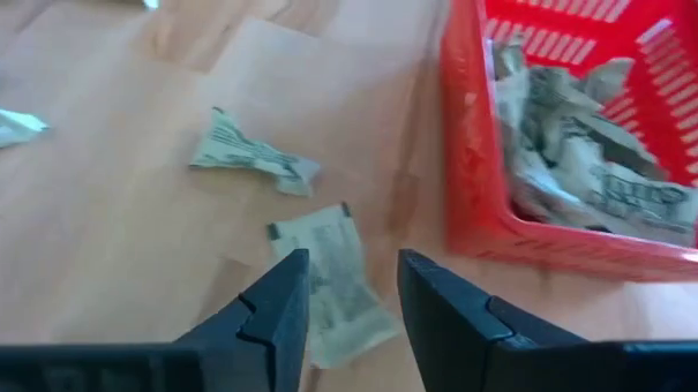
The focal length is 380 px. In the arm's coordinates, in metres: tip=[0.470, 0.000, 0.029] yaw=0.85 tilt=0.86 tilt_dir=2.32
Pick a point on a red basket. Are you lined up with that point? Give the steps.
Red basket: pixel (578, 32)
Going straight down, the gripper lands at: (343, 300)
Error right in the picture ≈ 0.127 m
Error up in the picture ≈ 0.141 m
Picture right, in the arm's axes = (cos(yaw), sin(yaw)) = (cos(0.85), sin(0.85)) = (0.660, 0.751)
Picture up, in the arm's axes = (-sin(yaw), cos(yaw)) = (-0.751, 0.660)
Move = error right × picture right + error up × picture up = 0.127 × (0.660, 0.751) + 0.141 × (-0.751, 0.660) = (-0.022, 0.188) m
New position = tip + move = (0.470, 0.000) + (-0.022, 0.188) = (0.448, 0.188) m
Length of the move = √((-0.022)² + 0.188²) = 0.189 m
Lined up (within 0.02 m)? 0.189 ≥ 0.02, so no
